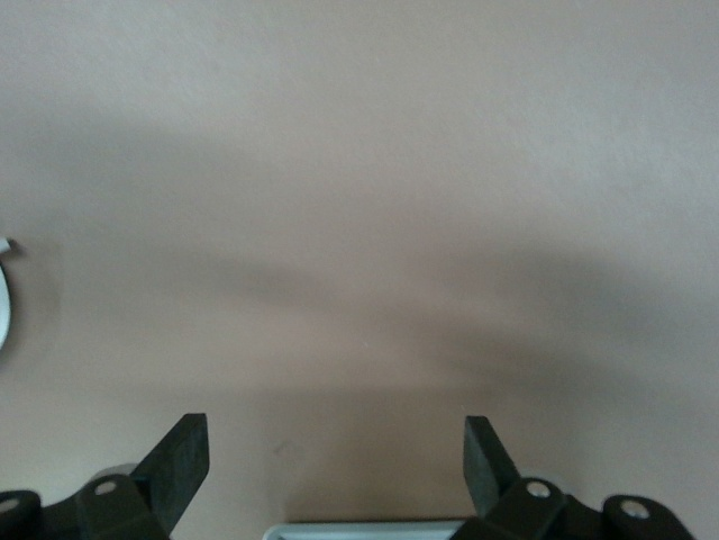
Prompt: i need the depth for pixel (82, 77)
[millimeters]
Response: 300

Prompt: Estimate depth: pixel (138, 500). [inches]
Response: 3.9

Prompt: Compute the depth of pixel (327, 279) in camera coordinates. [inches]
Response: 13.2

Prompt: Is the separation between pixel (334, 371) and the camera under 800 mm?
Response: yep

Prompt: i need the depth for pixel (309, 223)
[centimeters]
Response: 32.3

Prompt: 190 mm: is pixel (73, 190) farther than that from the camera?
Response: yep

